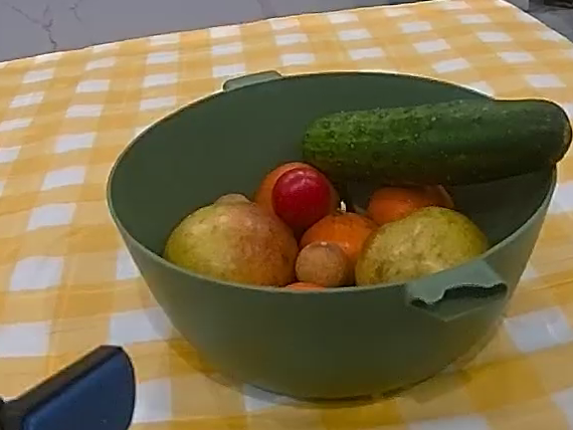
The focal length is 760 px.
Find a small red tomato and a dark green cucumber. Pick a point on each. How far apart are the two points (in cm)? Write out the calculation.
Small red tomato: at (306, 197), depth ≈ 36.3 cm
Dark green cucumber: at (436, 138), depth ≈ 33.4 cm
Gap in the image plane ≈ 6.6 cm
Depth gap = 36.3 − 33.4 = 2.9 cm
Straight-line distance = √(gap in the image plane² + depth gap²) = √(6.6² + 2.9²) = 7.2 cm
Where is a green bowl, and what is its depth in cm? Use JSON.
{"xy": [289, 344], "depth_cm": 26.6}
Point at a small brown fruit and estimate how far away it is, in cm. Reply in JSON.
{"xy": [319, 268], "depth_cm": 33.1}
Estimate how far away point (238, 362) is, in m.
0.289
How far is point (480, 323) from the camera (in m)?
0.295
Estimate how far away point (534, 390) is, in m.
0.310
